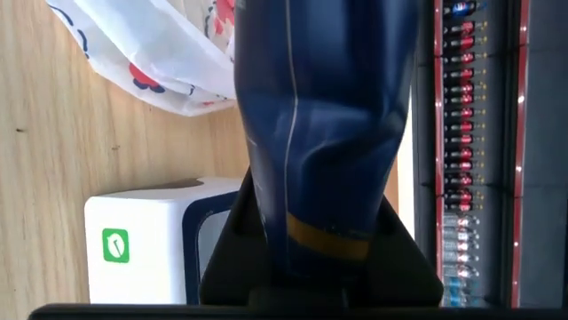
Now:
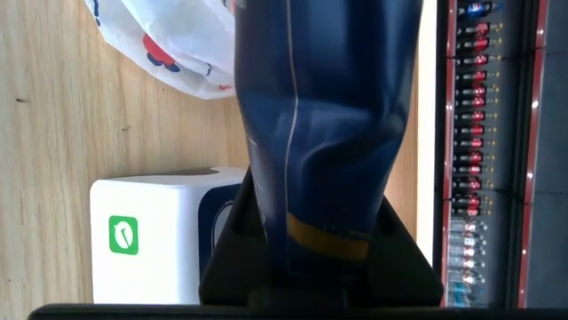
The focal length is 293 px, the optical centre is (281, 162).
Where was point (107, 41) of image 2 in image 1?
[96, 71]
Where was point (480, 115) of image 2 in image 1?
[469, 111]
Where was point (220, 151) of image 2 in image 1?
[206, 162]
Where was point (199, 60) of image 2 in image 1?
[181, 81]
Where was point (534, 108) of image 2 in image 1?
[520, 102]
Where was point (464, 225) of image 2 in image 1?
[457, 220]
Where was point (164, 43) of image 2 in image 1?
[148, 69]
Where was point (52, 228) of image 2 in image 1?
[51, 241]
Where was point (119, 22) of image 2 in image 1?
[106, 55]
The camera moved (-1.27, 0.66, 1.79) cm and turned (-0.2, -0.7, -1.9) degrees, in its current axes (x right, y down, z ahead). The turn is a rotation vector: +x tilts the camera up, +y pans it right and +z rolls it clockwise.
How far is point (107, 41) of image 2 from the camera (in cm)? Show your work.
In image 1: (96, 71)
Lens distortion: small
With the camera's turn undone = (96, 71) rotated by (0.2, 0.7, 1.9) degrees = (104, 65)
Parallax in y = 65 − 41 = 24 px
Pixels from centre = 65 − 162 = -97 px
Depth = (focal length × move down − pixels from centre × move ahead) ÷ parallax = (293 × 0.66 − (-97) × 1.79) ÷ 24 = (193.38 − (-173.63)) ÷ 24 = 367.01 ÷ 24 = 15.3 cm
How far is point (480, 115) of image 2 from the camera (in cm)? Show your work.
In image 1: (469, 111)
Lens distortion: small
With the camera's turn undone = (469, 111) rotated by (0.2, 0.7, 1.9) degrees = (476, 116)
Parallax in x = 476 − 480 = -4 px, too small to triangulate
Depth by eye ≈ 151.5 cm
